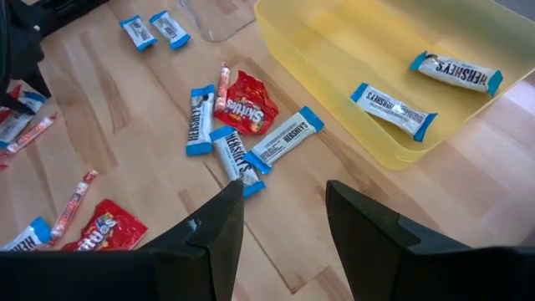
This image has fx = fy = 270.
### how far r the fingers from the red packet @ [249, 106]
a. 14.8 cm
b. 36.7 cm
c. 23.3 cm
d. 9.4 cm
c

